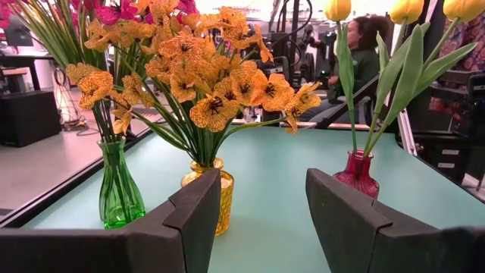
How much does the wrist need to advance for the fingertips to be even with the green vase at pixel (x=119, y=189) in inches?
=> about 8.1 in
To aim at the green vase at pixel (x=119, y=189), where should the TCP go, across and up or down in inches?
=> left 7.4 in / down 5.2 in
